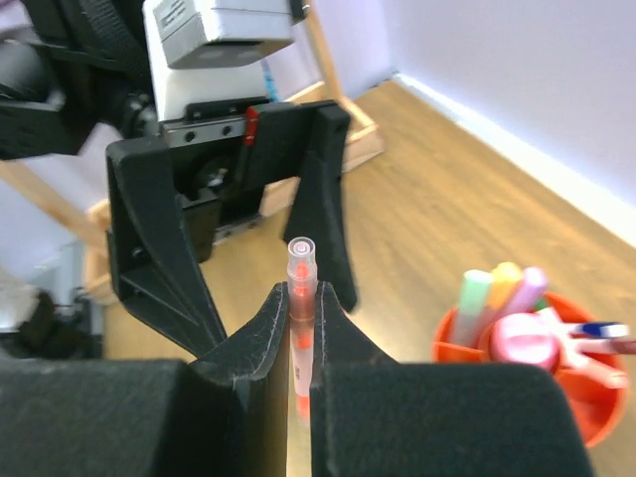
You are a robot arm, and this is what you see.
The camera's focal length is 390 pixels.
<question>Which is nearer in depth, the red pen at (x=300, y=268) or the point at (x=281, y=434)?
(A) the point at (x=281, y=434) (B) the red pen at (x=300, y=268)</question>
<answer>A</answer>
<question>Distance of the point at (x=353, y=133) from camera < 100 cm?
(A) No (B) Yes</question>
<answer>B</answer>
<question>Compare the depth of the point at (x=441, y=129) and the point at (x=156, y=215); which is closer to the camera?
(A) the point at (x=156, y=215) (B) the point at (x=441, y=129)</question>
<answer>A</answer>
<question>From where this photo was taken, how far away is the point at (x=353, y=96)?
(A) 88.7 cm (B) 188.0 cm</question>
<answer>A</answer>
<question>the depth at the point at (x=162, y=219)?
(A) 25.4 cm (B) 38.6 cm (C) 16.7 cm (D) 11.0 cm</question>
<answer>C</answer>
